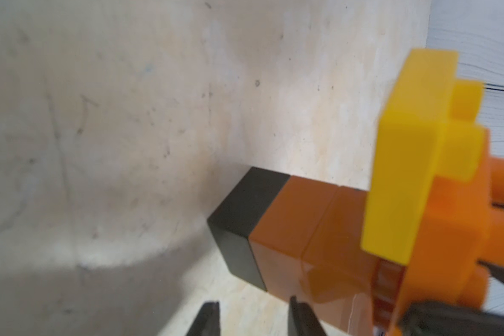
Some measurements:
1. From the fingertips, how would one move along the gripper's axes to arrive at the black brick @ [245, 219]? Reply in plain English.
0.1 centimetres to the left, 2.4 centimetres up and 1.5 centimetres forward, relative to the hand.
